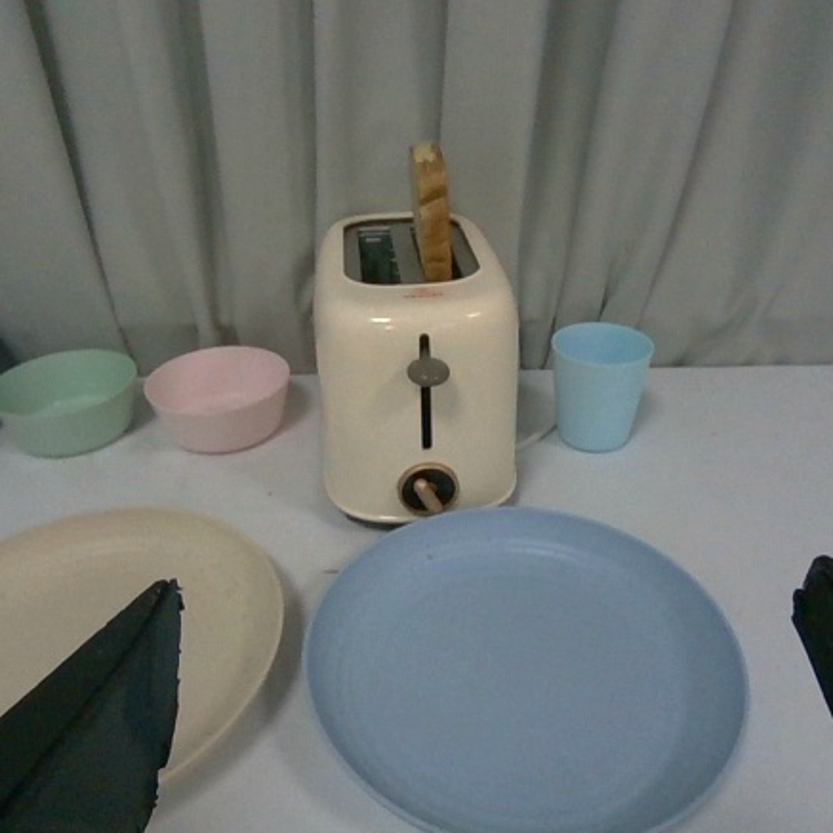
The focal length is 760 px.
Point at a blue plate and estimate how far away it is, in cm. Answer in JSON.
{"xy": [525, 671], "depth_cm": 40.9}
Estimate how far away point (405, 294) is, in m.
0.46
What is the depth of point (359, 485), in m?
0.51
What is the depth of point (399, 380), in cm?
46.2
